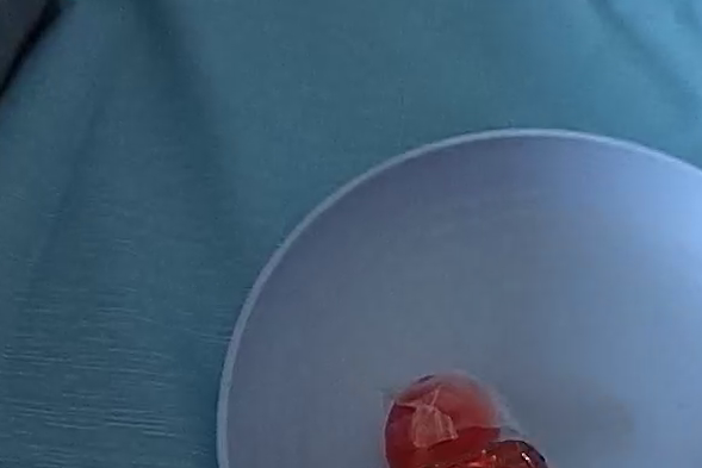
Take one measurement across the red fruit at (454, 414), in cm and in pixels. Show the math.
True size ≈ 3.0 cm
Opposite edges: (384, 441), (493, 399)
Size in the image = √((493 − 384)² + (441 − 399)²) = 117 px
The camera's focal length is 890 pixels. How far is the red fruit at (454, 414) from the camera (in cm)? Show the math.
Depth = focal length × true size ÷ size in the image = 890 × 3.0 ÷ 117 = 22.8 cm
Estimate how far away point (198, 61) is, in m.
0.31
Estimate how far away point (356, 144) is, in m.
0.30
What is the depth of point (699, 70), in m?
0.35
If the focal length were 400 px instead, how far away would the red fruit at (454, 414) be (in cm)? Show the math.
Depth = focal length × true size ÷ size in the image = 400 × 3.0 ÷ 117 = 10.3 cm
